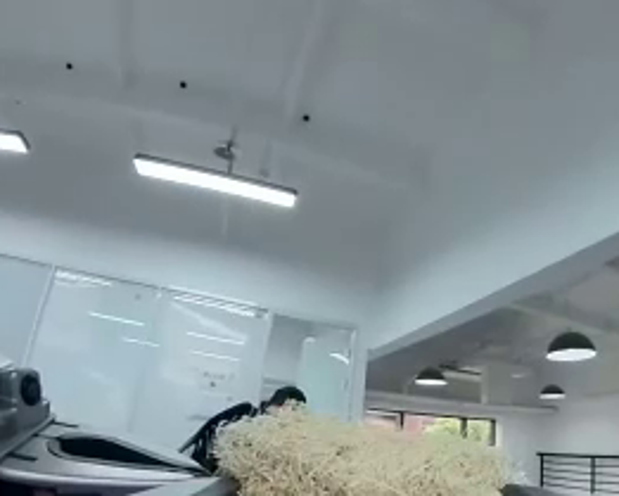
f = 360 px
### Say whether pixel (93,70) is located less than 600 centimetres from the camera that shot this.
yes

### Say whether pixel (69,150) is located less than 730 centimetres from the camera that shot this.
yes

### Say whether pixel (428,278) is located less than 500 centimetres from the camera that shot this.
yes

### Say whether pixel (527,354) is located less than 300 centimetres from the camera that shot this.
no

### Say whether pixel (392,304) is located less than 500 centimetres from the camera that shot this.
yes

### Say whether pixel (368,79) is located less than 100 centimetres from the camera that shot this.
no

